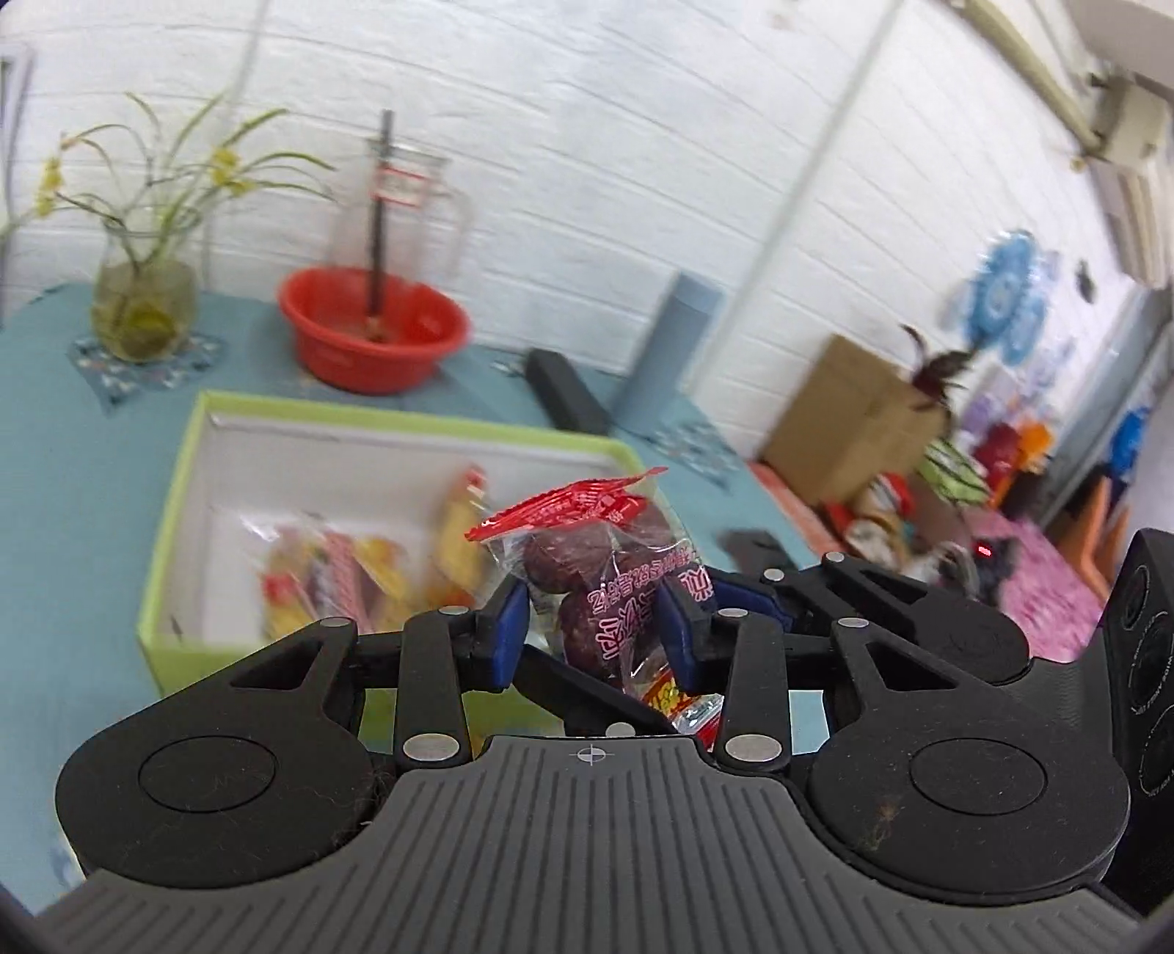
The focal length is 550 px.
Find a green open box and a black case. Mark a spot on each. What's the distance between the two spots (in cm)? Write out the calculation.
Green open box: at (184, 470), depth ~ 19.3 cm
Black case: at (566, 401), depth ~ 53.8 cm
Gap across the image ~ 16.5 cm
Depth gap = 53.8 - 19.3 = 34.5 cm
Straight-line distance = sqrt(gap across the image**2 + depth gap**2) = sqrt(16.5**2 + 34.5**2) = 38.2 cm
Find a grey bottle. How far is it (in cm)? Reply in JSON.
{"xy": [665, 346], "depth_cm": 55.6}
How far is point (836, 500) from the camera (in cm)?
84.5
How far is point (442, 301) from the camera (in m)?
0.526
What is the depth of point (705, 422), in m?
0.723
